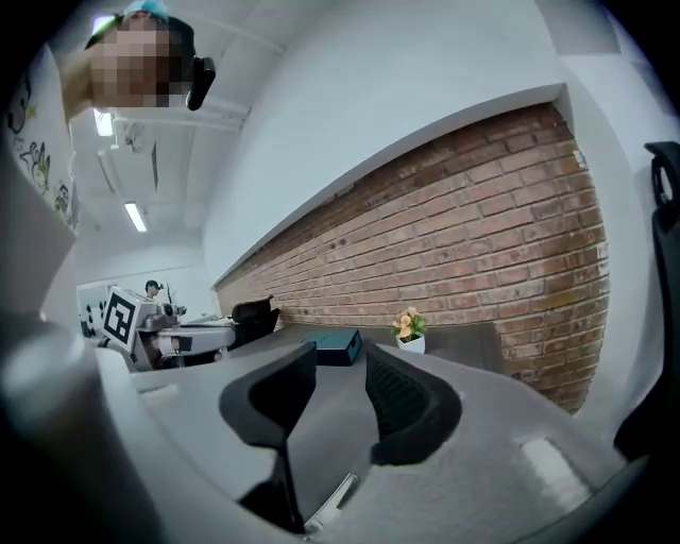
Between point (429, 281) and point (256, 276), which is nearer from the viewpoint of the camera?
point (429, 281)

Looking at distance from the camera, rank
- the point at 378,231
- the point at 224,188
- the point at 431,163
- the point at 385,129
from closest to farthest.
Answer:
the point at 385,129 < the point at 431,163 < the point at 378,231 < the point at 224,188

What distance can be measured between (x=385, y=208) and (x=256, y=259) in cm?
135.7

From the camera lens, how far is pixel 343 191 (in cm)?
74.3

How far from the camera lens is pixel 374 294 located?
2.379 ft

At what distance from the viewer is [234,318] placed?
3.084 feet

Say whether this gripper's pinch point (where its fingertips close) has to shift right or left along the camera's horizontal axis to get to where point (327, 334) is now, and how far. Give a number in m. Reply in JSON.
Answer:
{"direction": "left", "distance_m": 0.044}

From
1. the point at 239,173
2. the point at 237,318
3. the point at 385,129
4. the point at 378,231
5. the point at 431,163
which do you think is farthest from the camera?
the point at 239,173

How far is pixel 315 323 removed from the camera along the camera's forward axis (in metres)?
1.044

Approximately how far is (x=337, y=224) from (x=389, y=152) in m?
0.414

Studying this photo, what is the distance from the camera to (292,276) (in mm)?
1129

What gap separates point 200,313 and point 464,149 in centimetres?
534.9

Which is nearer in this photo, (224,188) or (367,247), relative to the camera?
(367,247)

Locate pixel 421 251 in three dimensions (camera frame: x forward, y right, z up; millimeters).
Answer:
(568, 307, 64)

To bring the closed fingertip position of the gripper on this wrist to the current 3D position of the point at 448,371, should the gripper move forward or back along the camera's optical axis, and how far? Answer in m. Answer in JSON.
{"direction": "back", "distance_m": 0.050}

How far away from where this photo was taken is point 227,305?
9.574ft

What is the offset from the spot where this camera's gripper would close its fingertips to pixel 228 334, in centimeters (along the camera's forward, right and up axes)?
(6.9, -13.6, -3.2)

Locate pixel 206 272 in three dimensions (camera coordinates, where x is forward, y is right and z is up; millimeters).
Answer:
(3652, -3621, -119)

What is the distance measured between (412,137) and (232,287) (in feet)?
9.619

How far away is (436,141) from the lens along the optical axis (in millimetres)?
448

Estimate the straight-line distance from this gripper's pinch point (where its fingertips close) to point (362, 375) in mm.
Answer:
413

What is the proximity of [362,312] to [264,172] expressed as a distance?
111.5 cm

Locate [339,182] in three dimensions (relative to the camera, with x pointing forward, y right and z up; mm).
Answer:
(627, -2, 360)

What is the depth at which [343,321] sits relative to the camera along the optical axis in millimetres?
874

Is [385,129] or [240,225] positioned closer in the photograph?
[385,129]

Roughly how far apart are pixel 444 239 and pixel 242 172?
1652 millimetres

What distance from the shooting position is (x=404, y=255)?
0.611 metres
